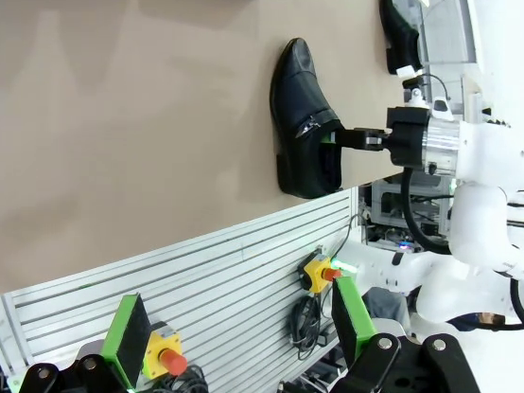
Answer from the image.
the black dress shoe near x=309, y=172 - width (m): 0.098
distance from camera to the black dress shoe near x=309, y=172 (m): 0.524
